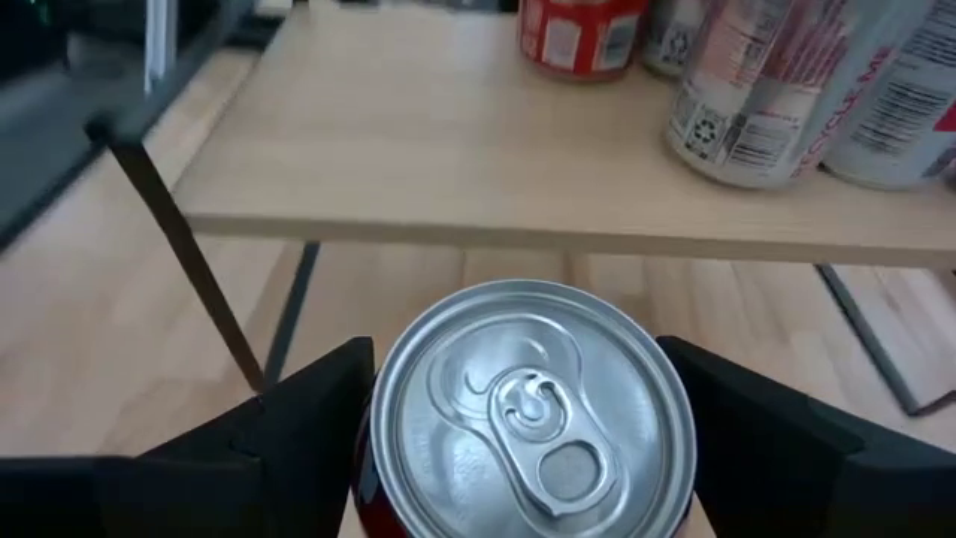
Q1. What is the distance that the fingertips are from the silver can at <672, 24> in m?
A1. 0.227 m

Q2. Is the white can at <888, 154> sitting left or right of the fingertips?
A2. right

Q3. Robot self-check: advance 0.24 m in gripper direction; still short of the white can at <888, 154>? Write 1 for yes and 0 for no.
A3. 0

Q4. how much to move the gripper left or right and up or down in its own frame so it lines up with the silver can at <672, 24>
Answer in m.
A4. 0.093 m to the right; 0.089 m up

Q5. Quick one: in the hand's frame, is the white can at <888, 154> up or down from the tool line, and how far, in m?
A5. 0.032 m up

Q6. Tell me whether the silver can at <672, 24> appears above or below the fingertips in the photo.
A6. above

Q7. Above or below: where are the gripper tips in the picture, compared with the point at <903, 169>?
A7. below

